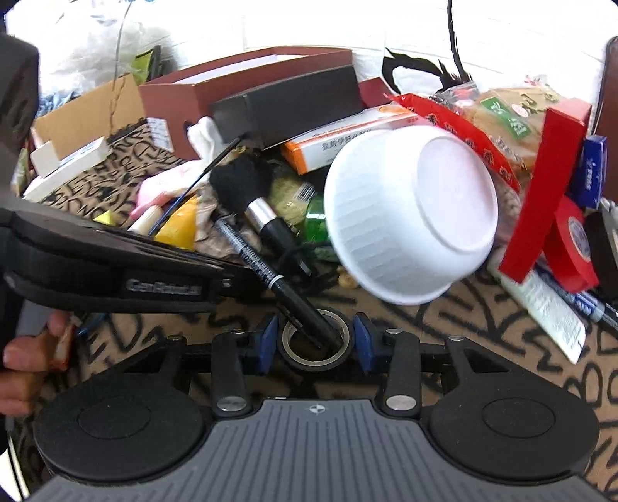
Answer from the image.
Depth check: which is nearer the camera, the point at (408, 17) or the point at (420, 251)?
point at (420, 251)
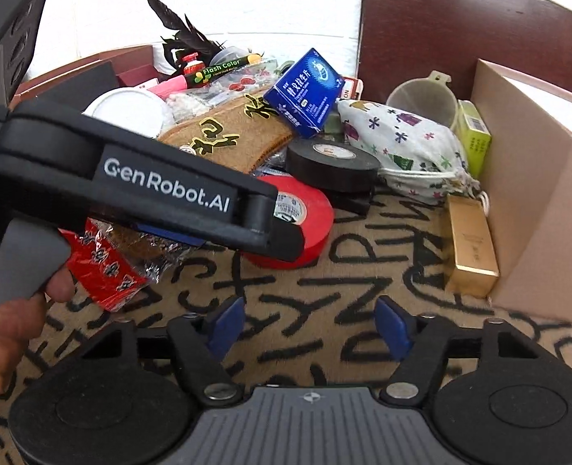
Depth check: which is nearer the camera, the point at (322, 296) or the point at (317, 128)?
point at (322, 296)
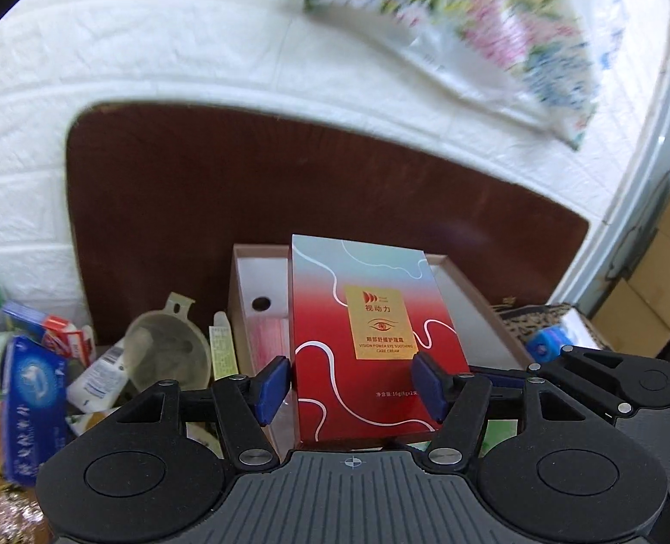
Depth check: which is nearer the camera, the point at (84, 220) or the point at (140, 492)?
point at (140, 492)
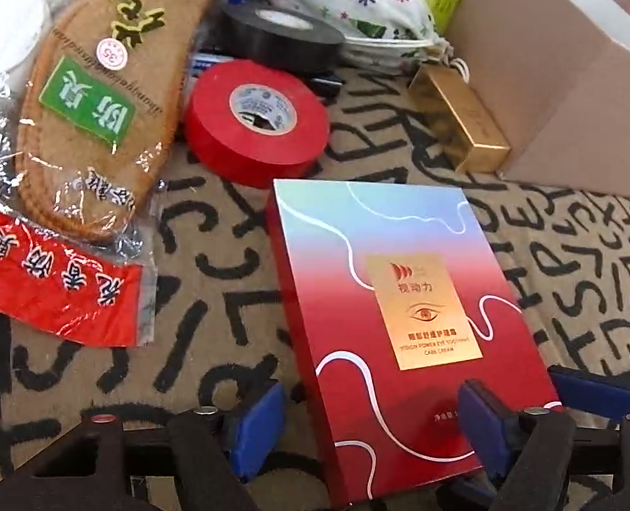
Depth check: which is nearer the camera, the point at (426, 493) or the point at (117, 429)?
point at (117, 429)
